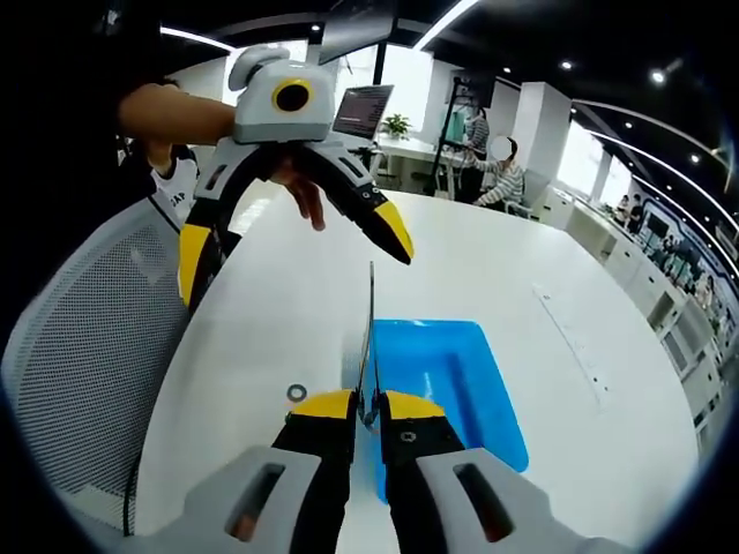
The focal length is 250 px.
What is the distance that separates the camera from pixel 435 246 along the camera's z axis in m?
0.484

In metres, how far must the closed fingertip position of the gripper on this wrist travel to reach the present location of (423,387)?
0.128

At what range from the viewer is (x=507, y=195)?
1680 mm

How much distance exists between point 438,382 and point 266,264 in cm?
30.0

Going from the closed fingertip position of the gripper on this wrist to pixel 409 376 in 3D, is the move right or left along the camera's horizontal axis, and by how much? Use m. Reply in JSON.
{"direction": "right", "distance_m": 0.036}

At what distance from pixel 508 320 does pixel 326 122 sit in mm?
357

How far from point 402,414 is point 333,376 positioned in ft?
0.535

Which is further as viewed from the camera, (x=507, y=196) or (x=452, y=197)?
(x=452, y=197)

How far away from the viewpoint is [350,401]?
0.097m

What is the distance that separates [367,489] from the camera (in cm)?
14.7

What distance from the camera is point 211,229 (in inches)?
4.90

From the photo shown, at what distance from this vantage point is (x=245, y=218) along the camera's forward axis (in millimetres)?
1989

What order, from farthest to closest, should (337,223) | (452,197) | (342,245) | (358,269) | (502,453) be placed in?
(452,197)
(337,223)
(342,245)
(358,269)
(502,453)

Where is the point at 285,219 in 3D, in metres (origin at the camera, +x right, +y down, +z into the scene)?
(-0.184, -0.134, 0.490)

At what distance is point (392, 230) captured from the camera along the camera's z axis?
0.173m

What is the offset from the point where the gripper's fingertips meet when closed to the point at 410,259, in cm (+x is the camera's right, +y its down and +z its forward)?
(2.5, -7.9, 5.3)

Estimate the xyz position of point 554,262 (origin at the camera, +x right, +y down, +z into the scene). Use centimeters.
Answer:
(51.8, -5.6, 54.7)

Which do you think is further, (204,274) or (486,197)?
(486,197)

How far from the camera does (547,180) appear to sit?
1669 millimetres

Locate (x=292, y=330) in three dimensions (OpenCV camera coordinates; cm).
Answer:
(-9.2, 5.7, 27.2)

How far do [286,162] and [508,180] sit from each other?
2003 millimetres

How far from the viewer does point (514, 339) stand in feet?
1.000

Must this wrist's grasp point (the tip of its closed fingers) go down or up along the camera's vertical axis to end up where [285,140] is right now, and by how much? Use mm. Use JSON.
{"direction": "up", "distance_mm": 172}

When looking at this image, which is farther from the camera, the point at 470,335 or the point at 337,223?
the point at 337,223

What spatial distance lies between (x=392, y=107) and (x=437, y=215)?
3.750m

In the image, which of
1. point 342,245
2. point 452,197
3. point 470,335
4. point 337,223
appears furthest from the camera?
point 452,197

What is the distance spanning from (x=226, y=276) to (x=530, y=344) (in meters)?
0.468
